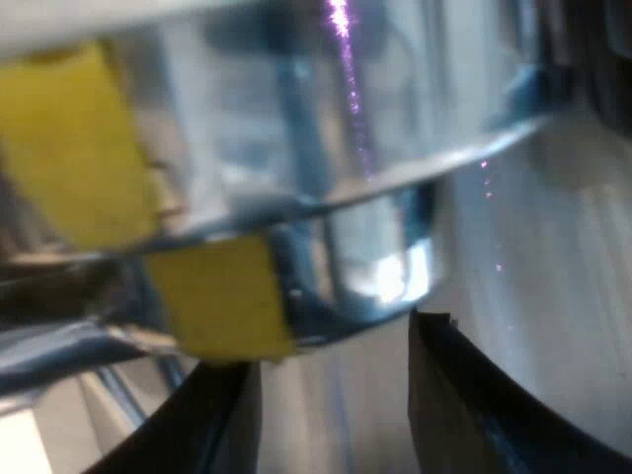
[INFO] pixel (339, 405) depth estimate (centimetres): 18.5
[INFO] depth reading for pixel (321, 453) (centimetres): 18.8
